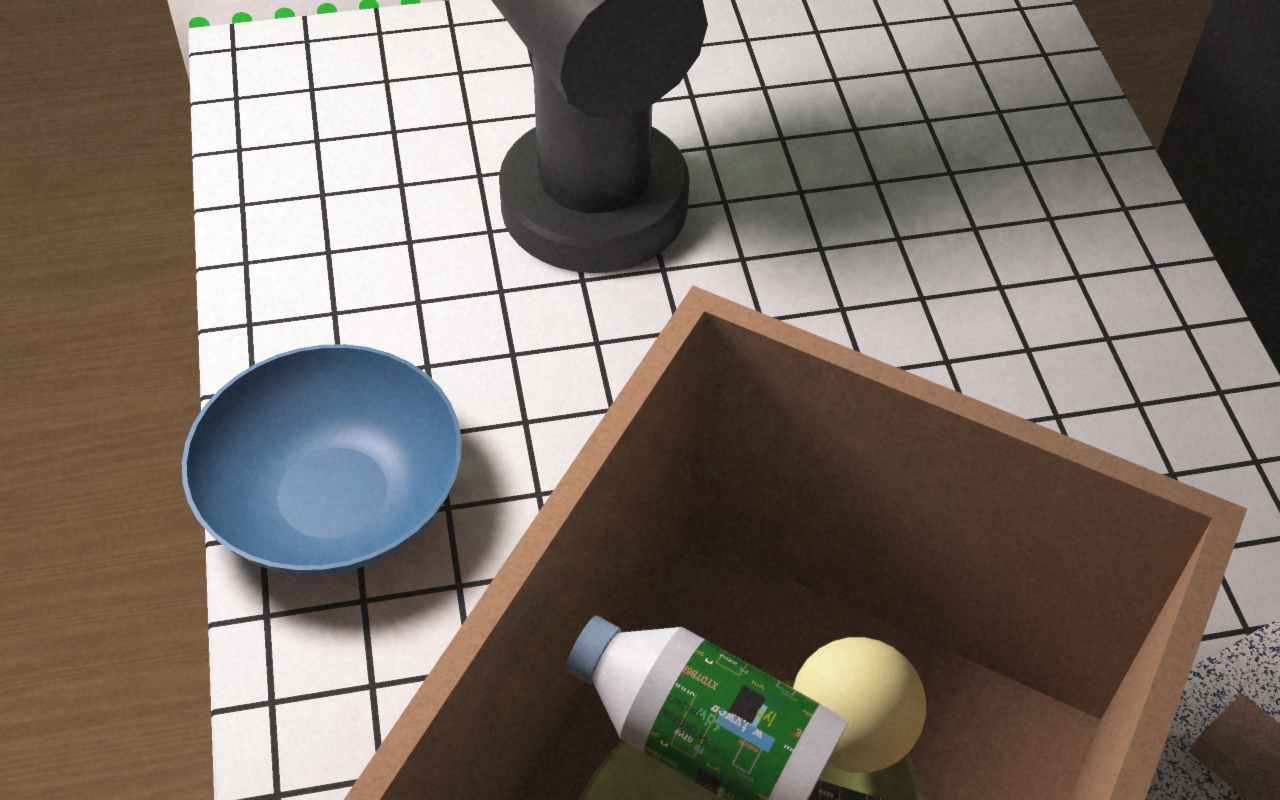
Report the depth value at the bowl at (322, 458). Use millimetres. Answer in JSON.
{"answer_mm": 1045}
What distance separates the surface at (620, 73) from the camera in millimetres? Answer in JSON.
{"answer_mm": 1018}
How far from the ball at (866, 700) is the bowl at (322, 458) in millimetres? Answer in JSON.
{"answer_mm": 436}
